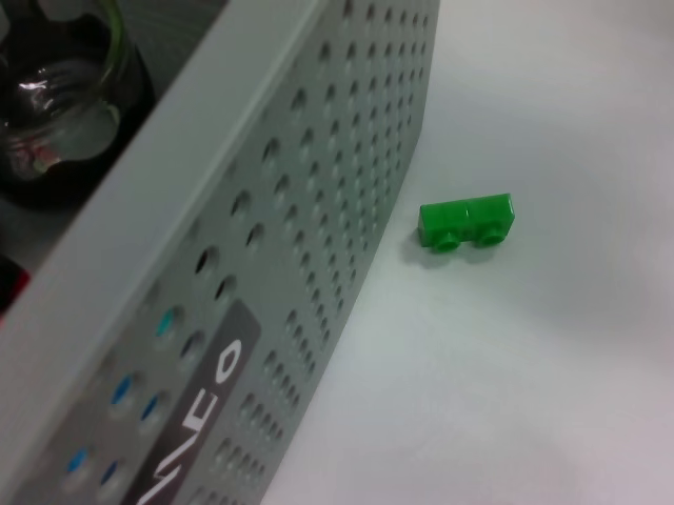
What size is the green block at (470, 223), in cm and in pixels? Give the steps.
Physical span ≈ 3.3 cm
Edges: (418, 231), (514, 217)
Span in pixels = √((514 - 418)² + (231 - 217)²) = 97 px
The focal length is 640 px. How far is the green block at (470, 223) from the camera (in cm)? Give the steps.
Distance = focal length · physical span / span in pixels = 640 · 3.3 / 97 = 21.8 cm
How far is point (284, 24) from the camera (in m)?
0.07
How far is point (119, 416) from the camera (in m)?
0.09
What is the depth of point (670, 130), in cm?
24.8
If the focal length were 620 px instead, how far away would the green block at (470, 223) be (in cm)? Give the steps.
Distance = focal length · physical span / span in pixels = 620 · 3.3 / 97 = 21.1 cm
